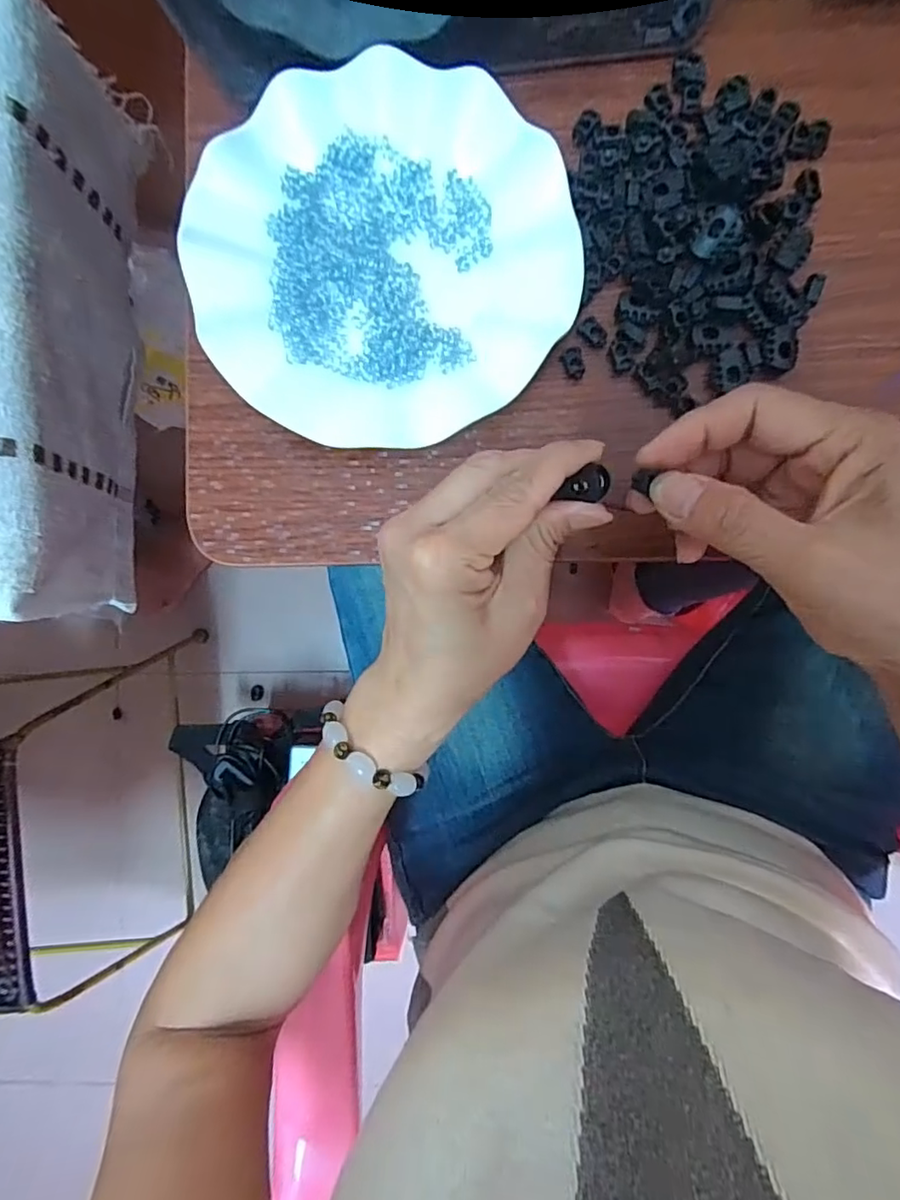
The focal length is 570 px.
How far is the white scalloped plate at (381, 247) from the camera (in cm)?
27.1
